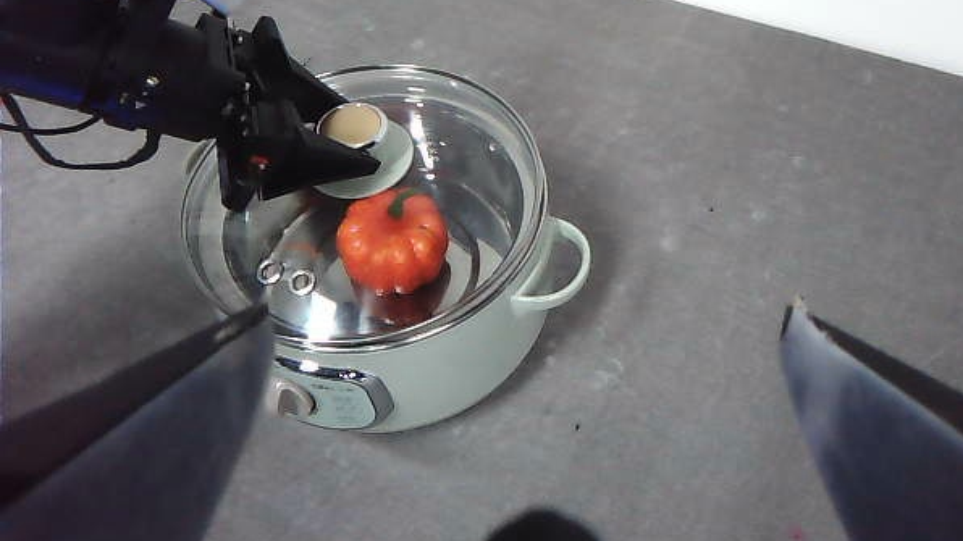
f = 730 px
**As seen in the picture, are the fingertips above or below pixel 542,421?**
above

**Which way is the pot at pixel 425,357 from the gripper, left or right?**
left

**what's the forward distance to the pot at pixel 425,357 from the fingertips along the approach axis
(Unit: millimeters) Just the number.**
258

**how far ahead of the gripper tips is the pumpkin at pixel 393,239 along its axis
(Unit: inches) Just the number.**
13.7

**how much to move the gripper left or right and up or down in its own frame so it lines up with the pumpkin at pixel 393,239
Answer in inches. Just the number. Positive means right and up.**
-3.7, -5.9

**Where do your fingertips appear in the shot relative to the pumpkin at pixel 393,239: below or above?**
below

